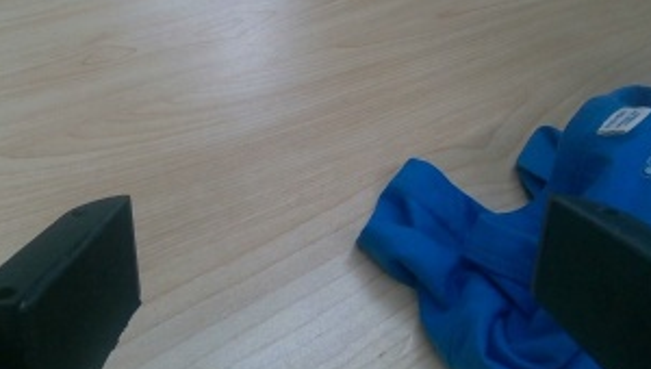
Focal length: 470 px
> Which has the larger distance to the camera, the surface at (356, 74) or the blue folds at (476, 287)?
surface at (356, 74)
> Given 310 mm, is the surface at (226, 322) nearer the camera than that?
yes
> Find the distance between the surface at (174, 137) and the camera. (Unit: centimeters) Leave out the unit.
23
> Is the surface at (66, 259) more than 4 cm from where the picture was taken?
yes
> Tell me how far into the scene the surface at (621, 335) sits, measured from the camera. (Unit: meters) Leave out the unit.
0.08
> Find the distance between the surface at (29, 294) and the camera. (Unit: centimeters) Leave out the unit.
6
